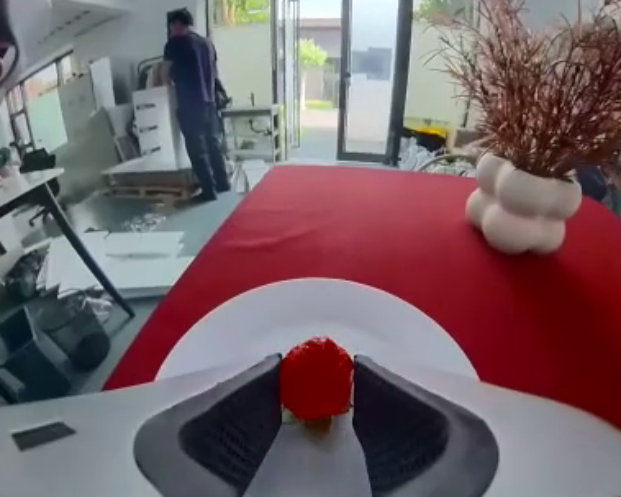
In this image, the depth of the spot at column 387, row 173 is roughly 0.39 m.
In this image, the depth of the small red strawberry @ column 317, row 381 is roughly 0.10 m.
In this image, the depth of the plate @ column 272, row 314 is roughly 0.14 m.
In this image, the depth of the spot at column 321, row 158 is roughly 3.44 m.
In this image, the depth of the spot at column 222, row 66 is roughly 2.76 m.
